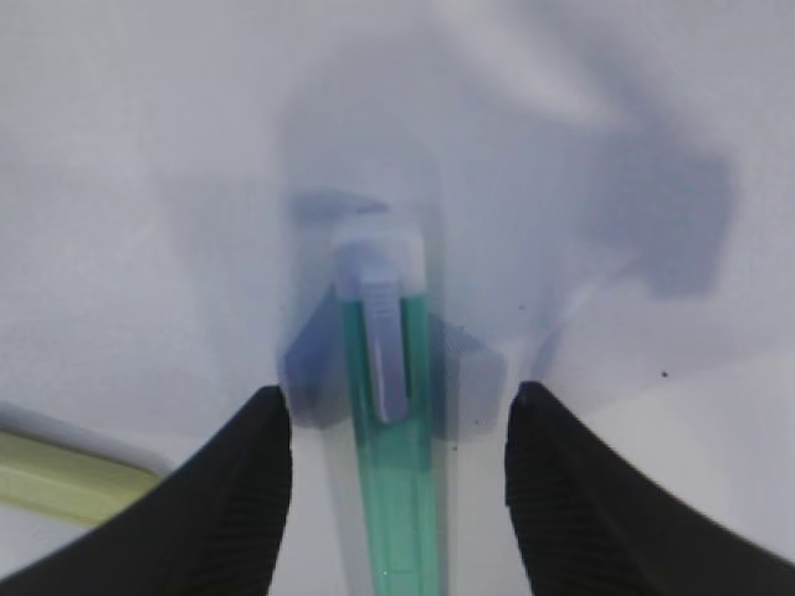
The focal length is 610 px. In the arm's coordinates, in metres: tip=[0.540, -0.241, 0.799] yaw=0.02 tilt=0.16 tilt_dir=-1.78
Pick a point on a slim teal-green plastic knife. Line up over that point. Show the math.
Slim teal-green plastic knife: pixel (395, 435)
Where the gripper would land: (394, 402)
Offset right in the image: about 0.001 m
Offset up in the image: about -0.002 m
Image right, in the arm's axes = (cos(yaw), sin(yaw)) = (cos(0.02), sin(0.02)) = (1.000, 0.020)
Image up, in the arm's axes = (-sin(yaw), cos(yaw)) = (-0.020, 1.000)
Move = offset right * image right + offset up * image up = 0.001 * (1.000, 0.020) + (-0.002) * (-0.020, 1.000) = (0.001, -0.002) m
New position = tip + move = (0.540, -0.241) + (0.001, -0.002) = (0.541, -0.243) m
Length of the move = sqrt(0.001^2 + (-0.002)^2) = 0.002 m
Already lined up (within 0.02 m)? 0.002 < 0.02, so yes
